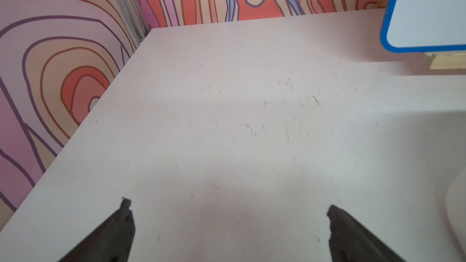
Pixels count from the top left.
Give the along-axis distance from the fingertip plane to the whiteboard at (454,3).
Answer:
About 13.9 cm.
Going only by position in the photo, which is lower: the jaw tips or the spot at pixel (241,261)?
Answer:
In the photo, the spot at pixel (241,261) appears lower than the jaw tips.
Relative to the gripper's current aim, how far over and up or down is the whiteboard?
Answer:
Slide 20.3 cm right and 8.1 cm up.
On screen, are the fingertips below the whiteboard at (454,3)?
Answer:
Yes.
